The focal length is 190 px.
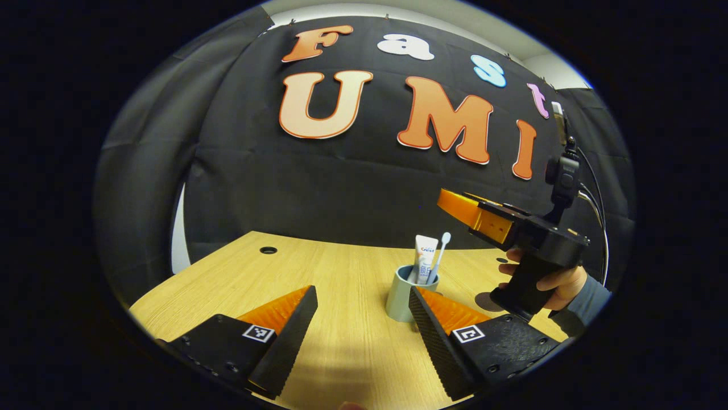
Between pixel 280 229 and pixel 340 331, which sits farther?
pixel 280 229

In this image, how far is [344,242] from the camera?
657 mm

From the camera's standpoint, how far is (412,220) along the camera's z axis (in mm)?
645

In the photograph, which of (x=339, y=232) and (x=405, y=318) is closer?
(x=405, y=318)

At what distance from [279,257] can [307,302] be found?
42.8cm

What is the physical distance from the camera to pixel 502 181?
628 mm

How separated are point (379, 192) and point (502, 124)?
688 millimetres

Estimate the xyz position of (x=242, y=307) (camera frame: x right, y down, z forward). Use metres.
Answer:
(-0.229, 0.211, 0.238)

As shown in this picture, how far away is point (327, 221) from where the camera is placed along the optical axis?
24.96 inches

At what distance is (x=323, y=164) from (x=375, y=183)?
18.9 centimetres

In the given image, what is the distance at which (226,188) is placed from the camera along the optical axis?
1.737 feet

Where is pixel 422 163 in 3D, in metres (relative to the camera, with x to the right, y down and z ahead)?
(0.209, -0.184, 0.601)

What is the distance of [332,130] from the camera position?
550 millimetres

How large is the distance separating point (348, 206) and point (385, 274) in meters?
0.285

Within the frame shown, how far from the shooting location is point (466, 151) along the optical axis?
58.6 centimetres

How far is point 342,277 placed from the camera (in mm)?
438

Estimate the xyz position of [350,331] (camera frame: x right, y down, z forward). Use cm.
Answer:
(-2.2, 23.7, 24.4)

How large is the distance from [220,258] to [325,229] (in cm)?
38.1

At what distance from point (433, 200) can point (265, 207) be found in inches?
24.10

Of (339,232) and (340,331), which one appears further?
(339,232)

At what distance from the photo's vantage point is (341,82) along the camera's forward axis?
499 mm
